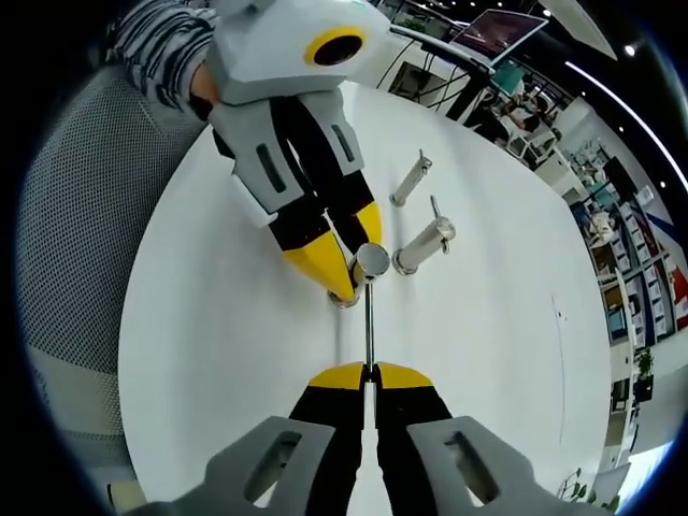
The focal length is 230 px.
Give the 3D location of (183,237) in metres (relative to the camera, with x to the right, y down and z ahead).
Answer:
(-0.150, -0.022, 0.152)

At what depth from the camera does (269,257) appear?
173 mm

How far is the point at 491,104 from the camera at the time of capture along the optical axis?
1632 mm

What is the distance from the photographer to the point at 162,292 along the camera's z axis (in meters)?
0.13

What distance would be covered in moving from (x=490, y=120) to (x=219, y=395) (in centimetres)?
248.5

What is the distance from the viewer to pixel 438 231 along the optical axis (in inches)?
6.13

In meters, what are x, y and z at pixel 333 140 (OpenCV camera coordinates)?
(-0.014, -0.074, 0.123)

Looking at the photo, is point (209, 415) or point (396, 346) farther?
point (396, 346)

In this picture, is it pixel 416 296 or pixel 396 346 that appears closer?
pixel 396 346

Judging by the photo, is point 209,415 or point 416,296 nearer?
point 209,415

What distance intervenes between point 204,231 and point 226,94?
129 mm

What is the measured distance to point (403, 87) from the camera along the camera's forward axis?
6.176 ft

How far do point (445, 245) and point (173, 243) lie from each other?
221 mm

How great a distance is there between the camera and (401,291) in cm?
19.9

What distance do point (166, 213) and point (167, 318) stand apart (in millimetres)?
100

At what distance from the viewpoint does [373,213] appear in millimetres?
142

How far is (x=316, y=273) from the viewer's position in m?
0.12

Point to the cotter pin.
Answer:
(368,324)
